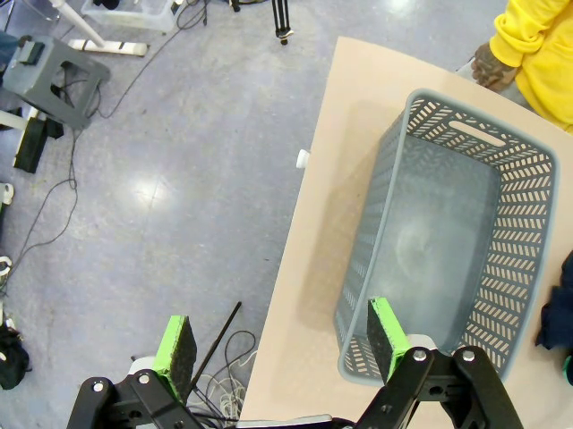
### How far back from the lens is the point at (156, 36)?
Approximately 1.32 m.

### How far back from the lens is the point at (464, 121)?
Approximately 0.31 m.

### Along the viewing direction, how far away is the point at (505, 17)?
Approximately 0.44 m.

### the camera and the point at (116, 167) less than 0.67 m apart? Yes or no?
No.

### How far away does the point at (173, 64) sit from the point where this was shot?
Approximately 1.31 m.

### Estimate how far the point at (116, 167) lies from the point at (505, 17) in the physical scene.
Approximately 1.48 m.

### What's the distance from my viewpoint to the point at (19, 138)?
Approximately 1.32 m.

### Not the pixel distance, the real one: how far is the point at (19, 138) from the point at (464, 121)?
Approximately 1.98 m.

